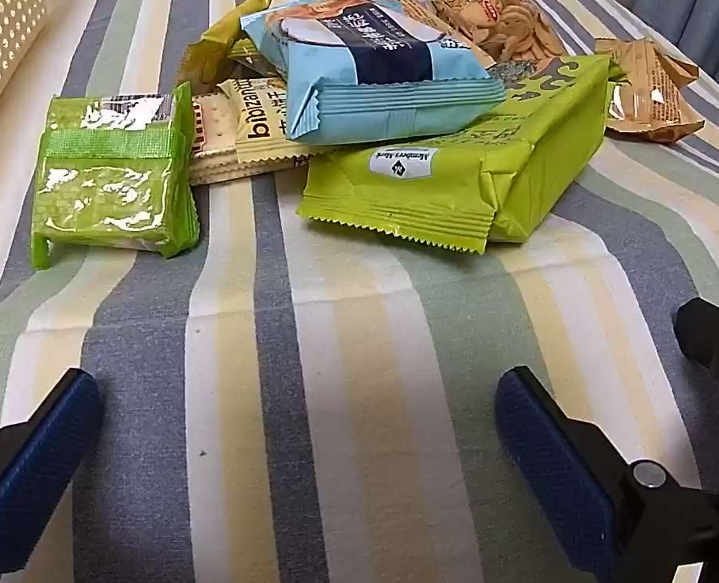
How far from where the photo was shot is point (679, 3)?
37.9cm

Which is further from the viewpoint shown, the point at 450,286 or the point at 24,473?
the point at 450,286

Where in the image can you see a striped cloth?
(301, 352)

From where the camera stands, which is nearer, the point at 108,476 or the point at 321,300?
the point at 108,476

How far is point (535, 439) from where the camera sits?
0.335ft

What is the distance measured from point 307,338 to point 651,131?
225 mm

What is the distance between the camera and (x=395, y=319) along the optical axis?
5.46 inches

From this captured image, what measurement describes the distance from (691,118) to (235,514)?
28.2 cm

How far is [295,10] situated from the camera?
185mm

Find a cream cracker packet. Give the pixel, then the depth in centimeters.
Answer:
[249, 138], 17.7 centimeters

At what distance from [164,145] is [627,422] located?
0.183 m

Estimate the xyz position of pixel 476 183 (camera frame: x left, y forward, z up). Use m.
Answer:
(-0.035, 0.140, 0.031)

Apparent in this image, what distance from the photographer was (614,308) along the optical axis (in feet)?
0.473

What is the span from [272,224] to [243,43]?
3.50 inches

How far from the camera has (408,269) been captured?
152 millimetres

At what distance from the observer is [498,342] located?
0.137m

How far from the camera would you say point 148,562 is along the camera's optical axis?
9.8cm

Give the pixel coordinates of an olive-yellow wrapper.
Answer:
(230,36)

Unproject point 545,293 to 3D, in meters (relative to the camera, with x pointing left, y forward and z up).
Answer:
(-0.059, 0.146, -0.002)

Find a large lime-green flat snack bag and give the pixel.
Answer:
[467, 162]

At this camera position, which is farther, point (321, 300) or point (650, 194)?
point (650, 194)
